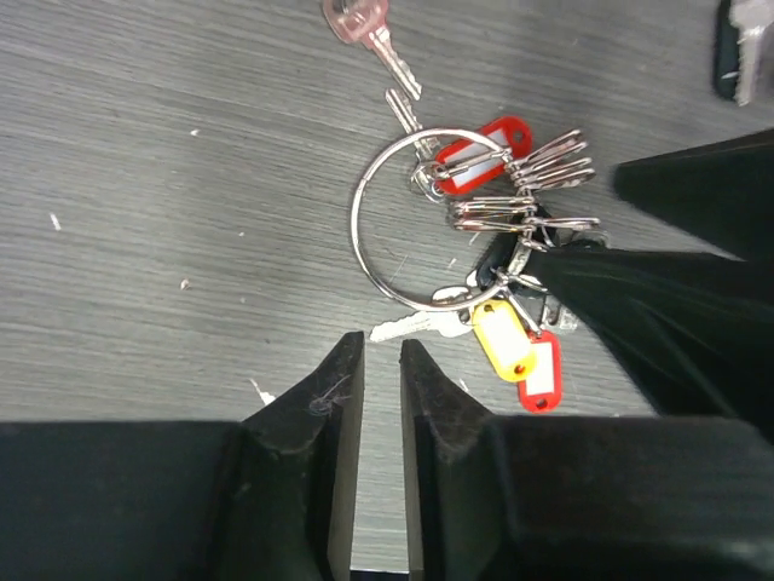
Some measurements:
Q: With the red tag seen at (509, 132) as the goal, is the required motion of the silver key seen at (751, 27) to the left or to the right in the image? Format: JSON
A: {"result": "left"}
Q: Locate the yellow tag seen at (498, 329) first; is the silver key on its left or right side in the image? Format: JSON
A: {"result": "right"}
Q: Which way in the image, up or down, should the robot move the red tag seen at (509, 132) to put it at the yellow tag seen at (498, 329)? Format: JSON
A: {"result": "down"}
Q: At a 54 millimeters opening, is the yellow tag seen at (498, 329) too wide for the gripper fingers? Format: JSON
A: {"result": false}
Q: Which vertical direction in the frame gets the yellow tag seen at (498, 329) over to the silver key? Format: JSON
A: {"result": "up"}
